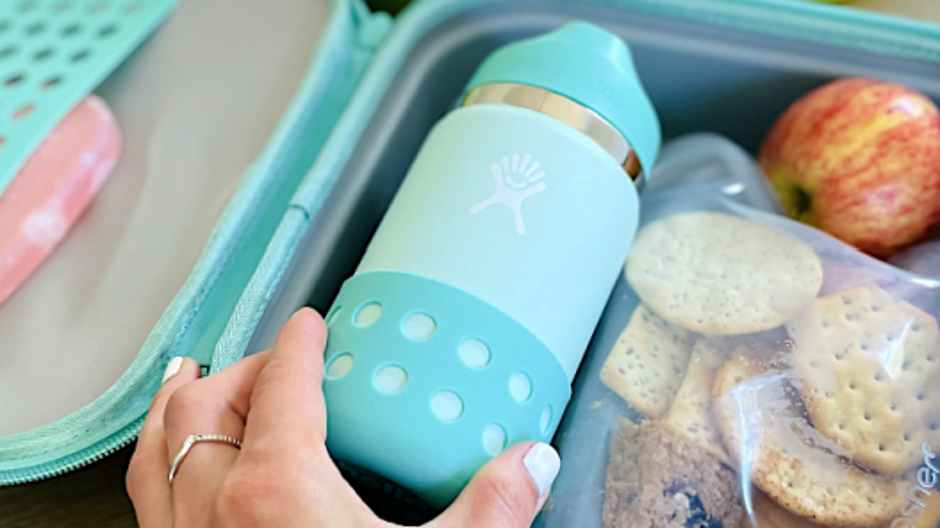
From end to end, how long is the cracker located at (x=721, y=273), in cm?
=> 6.9
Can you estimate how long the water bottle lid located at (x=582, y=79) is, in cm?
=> 6.0
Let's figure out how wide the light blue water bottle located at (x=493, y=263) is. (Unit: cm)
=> 7.4
